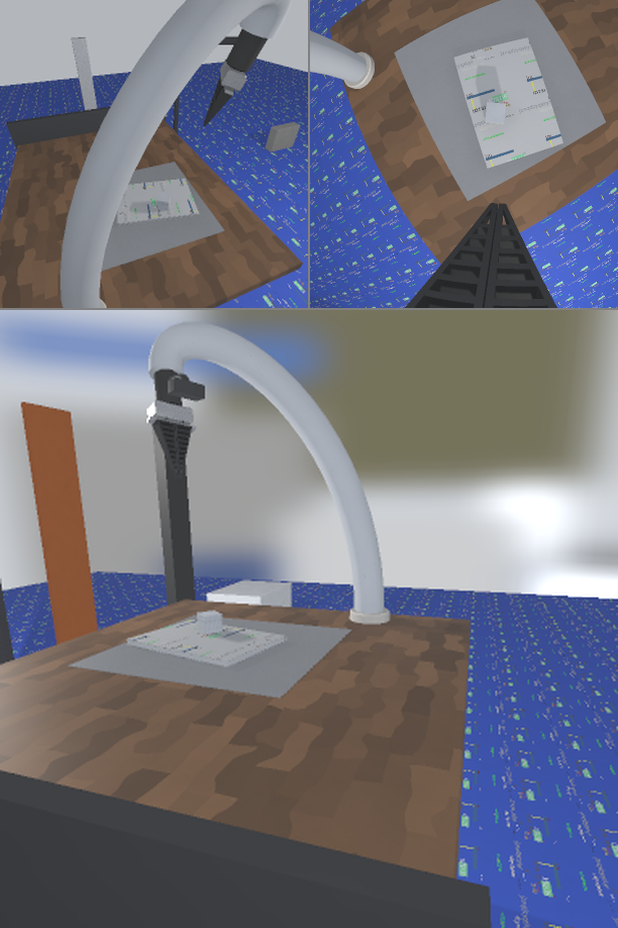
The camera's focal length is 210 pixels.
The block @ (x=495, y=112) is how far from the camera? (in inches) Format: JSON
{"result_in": 15.3}
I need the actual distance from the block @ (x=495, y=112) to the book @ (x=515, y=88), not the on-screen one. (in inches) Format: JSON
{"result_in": 3.1}
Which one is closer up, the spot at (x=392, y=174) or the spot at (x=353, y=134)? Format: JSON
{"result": "spot at (x=392, y=174)"}
